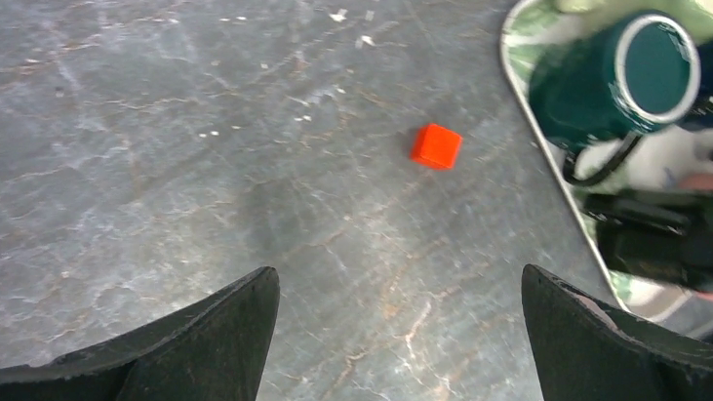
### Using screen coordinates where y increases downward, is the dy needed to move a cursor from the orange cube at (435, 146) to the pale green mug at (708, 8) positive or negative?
negative

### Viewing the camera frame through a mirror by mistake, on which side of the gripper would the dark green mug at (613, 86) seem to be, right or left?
left

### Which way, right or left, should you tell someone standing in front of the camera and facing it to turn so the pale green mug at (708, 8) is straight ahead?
left

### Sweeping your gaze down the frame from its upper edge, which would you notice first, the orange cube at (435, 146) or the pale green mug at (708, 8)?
the pale green mug

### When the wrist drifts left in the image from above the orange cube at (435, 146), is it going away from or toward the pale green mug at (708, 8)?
away from

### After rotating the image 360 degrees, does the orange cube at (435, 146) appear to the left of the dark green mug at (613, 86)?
yes

